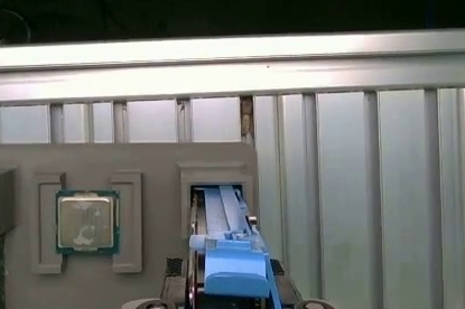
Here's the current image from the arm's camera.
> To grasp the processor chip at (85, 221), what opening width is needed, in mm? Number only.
36
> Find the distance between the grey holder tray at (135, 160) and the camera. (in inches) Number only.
10.6
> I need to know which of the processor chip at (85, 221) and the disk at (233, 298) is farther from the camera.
processor chip
